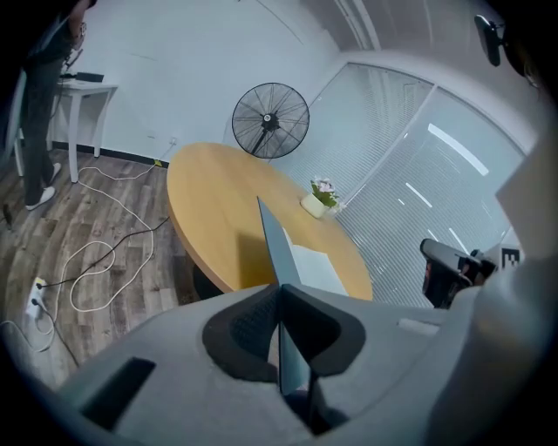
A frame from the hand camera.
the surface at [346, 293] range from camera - 29.4 cm
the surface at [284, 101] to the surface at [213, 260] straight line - 148.0 cm
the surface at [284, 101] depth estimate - 101.7 cm
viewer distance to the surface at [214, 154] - 44.1 cm
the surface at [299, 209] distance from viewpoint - 56.9 cm
